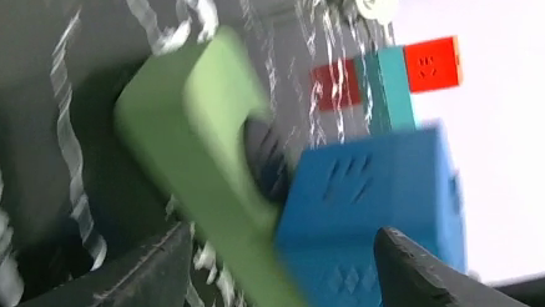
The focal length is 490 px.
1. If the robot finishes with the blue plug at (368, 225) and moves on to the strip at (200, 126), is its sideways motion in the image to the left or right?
Left
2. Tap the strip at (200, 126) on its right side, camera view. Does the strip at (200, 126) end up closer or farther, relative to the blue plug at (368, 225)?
Farther
